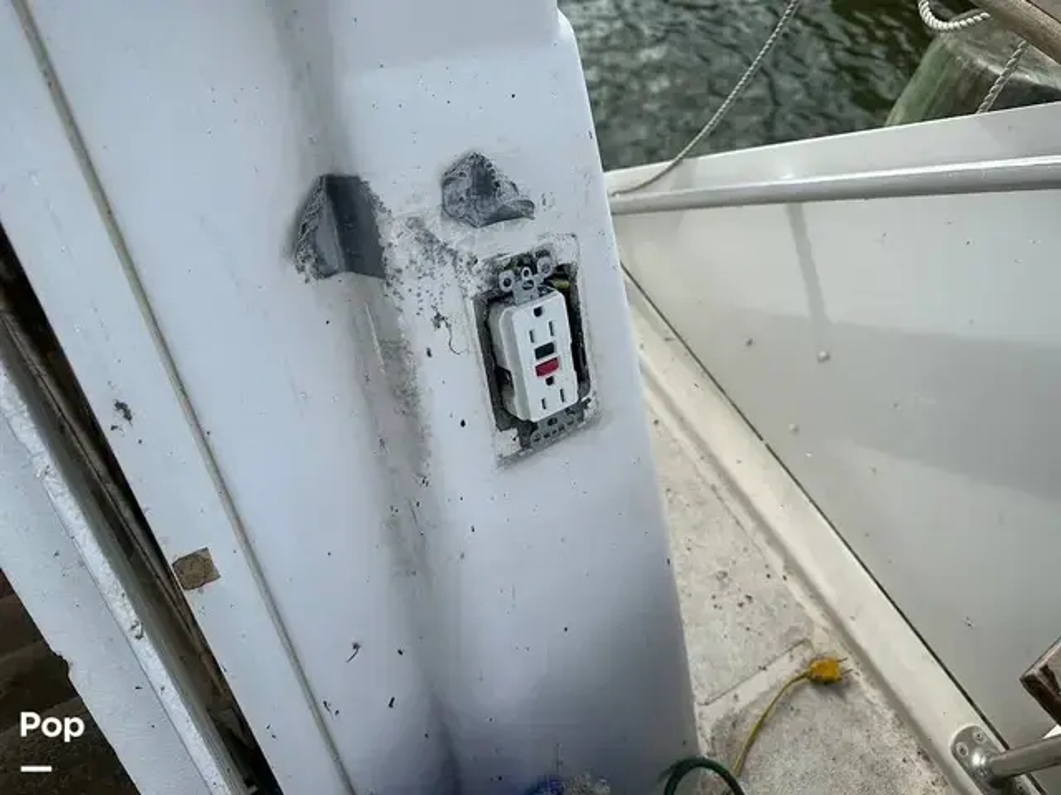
what is distance between the spot at pixel column 87, row 219 and the gfci electrical outlet seen at column 534, row 355
Give it in inches. Just the number.
=> 9.6
Say the depth of the gfci electrical outlet. Give it in inches. Just the number.
=> 26.1
For this image, determine the depth of the spot at pixel column 350, row 33. Give it in inches. Just the number.
=> 23.2
Distance from the spot at pixel column 78, row 626 to the spot at pixel column 305, row 509 (inches)? Just the number.
=> 5.3
How far away does the spot at pixel column 78, row 626 sit from the point where this was shot (inches)? Just the number.
=> 24.4
Which lies at a shorter distance from the camera: the spot at pixel column 87, row 219 or the spot at pixel column 305, row 509?
=> spot at pixel column 87, row 219
